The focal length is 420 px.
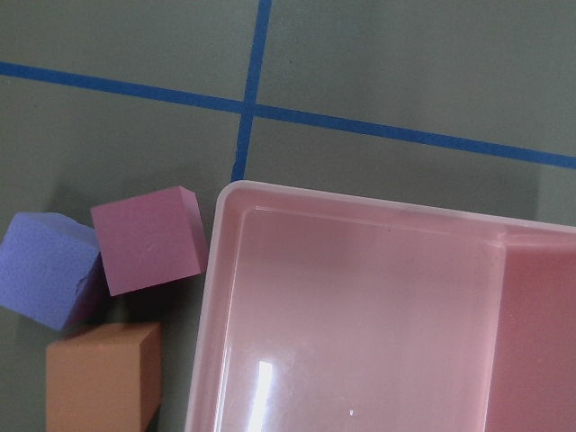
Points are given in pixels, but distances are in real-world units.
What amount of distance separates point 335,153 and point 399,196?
2.56 inches

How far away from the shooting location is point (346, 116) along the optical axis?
1.129ft

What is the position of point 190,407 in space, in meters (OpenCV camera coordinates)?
(-0.054, 0.107, 0.230)

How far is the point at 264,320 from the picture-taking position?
0.334 m

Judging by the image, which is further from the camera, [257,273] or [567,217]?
[567,217]

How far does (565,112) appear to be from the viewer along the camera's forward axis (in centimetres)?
36.0

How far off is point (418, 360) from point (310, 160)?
188 mm

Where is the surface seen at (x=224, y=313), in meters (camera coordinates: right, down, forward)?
(-0.050, 0.078, 0.326)

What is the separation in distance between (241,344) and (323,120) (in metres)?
0.194

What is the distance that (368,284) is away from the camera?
34.1 centimetres

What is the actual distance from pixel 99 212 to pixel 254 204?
11.1 cm

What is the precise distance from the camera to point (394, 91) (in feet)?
1.141

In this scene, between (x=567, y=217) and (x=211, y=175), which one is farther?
(x=567, y=217)

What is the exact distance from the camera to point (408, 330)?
34.3 centimetres

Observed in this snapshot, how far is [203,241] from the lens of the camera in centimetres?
31.4

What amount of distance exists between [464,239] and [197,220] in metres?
0.218

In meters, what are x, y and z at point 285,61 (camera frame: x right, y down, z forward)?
(-0.002, -0.126, 0.341)

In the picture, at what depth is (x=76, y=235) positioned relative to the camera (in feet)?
0.920

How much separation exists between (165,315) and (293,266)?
0.109 metres

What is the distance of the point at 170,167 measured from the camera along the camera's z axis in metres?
0.332
